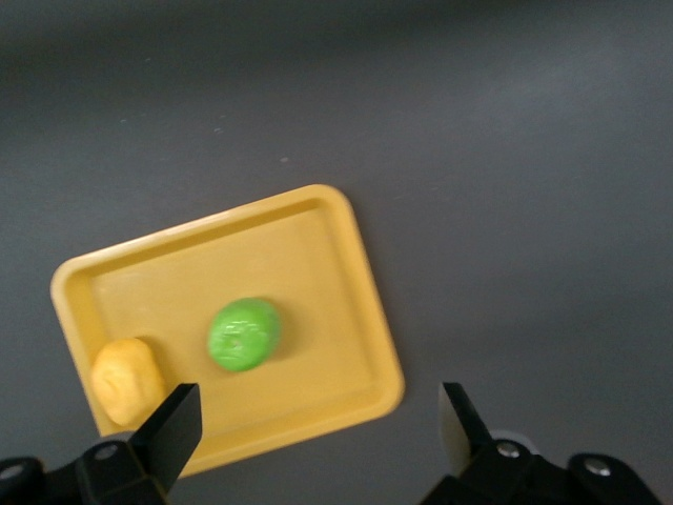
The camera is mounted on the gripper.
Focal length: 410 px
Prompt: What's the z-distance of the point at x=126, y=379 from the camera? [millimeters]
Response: ~415 mm

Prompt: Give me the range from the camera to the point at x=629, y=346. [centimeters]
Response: ~48.0 cm

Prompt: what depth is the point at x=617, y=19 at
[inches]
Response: ~18.1 in

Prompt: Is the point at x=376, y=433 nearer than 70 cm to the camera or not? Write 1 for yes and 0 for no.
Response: 1

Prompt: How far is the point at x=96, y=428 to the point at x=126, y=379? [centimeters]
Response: ~10.7 cm

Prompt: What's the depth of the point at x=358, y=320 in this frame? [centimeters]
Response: ~46.5 cm

